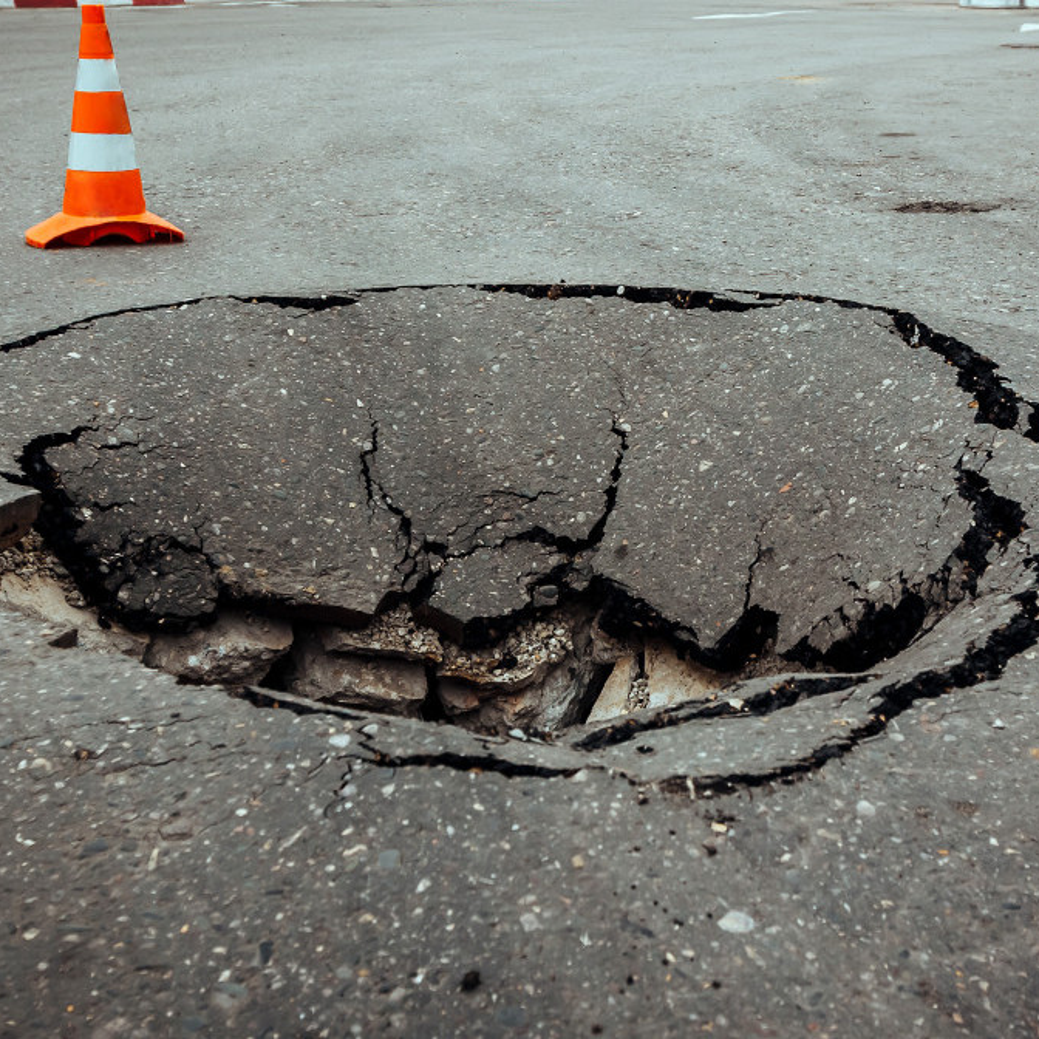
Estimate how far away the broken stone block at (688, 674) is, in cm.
349.4
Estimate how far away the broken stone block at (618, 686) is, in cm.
358.4
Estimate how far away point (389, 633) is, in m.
3.521
